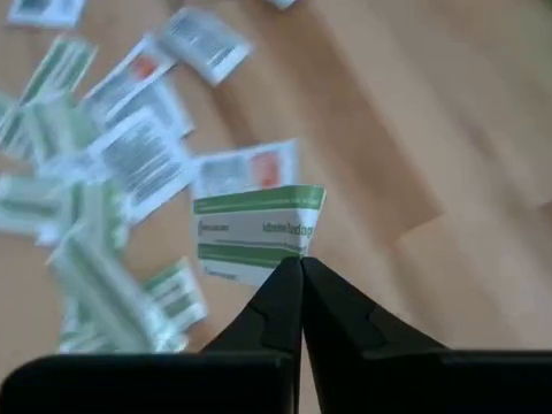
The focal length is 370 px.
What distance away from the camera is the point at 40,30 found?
0.859ft

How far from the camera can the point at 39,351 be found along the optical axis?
0.690 feet

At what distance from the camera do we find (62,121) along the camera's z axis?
0.24 metres

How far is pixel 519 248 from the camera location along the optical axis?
196 millimetres

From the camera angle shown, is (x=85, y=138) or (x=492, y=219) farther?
(x=85, y=138)

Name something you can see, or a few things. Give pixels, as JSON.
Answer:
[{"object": "strip", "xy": [291, 253]}]

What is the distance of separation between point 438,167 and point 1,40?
0.31 meters

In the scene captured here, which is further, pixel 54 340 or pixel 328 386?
pixel 54 340

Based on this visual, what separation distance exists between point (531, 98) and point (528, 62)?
0.02 metres

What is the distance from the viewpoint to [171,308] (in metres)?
0.21

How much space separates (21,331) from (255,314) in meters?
0.21

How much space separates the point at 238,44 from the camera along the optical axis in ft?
0.79

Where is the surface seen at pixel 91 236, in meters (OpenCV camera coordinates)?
(-0.110, 0.017, 0.219)

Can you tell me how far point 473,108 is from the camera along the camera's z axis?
21.5 cm

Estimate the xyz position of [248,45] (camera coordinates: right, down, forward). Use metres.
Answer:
(-0.018, -0.105, 0.240)

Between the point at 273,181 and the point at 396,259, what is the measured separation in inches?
3.18

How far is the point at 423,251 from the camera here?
201 mm

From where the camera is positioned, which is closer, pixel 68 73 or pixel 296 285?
pixel 296 285
